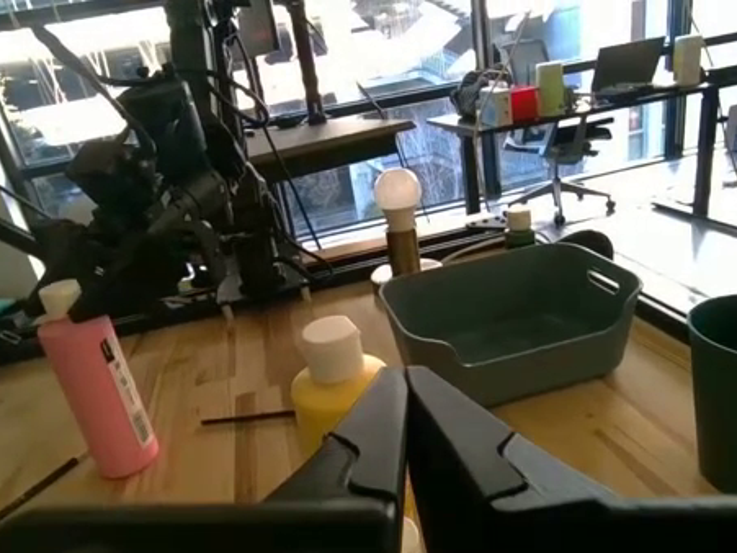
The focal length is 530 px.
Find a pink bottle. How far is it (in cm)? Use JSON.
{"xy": [80, 344], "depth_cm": 38.7}
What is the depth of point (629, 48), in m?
2.514
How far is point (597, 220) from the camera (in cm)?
325.3
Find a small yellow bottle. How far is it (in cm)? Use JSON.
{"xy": [330, 383], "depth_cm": 24.7}
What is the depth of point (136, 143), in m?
0.435
